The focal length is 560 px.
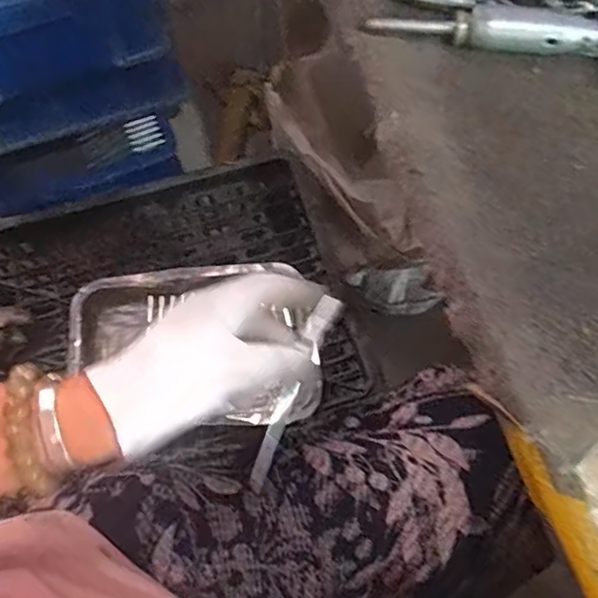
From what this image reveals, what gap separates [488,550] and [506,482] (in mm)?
46

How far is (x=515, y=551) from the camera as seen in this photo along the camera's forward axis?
1.162ft

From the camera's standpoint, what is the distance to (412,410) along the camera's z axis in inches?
15.31

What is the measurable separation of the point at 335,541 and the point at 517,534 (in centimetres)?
11.4

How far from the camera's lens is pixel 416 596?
0.357 m

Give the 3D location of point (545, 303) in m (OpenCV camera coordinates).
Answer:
(0.128, 0.002, 0.288)

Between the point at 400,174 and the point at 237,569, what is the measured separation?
0.266 meters

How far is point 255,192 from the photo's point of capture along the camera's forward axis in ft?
2.281

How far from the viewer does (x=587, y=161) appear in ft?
1.059

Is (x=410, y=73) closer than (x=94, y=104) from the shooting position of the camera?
Yes

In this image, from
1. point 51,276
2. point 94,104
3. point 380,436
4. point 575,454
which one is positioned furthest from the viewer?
point 94,104

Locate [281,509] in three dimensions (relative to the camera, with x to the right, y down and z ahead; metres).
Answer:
(-0.011, 0.137, 0.366)

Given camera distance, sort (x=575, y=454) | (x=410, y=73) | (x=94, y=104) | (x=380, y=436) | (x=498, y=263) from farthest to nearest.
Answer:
(x=94, y=104), (x=380, y=436), (x=410, y=73), (x=498, y=263), (x=575, y=454)

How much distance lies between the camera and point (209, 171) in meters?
0.690

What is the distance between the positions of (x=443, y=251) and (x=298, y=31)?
587 millimetres

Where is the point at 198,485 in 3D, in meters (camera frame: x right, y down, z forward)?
(-0.071, 0.132, 0.398)

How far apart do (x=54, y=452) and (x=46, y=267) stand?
428 mm

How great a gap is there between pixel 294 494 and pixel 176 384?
12.1cm

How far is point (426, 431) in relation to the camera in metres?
0.370

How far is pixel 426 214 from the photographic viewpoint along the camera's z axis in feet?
1.015

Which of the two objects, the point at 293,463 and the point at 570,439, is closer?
the point at 570,439

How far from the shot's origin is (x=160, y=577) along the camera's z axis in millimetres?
363
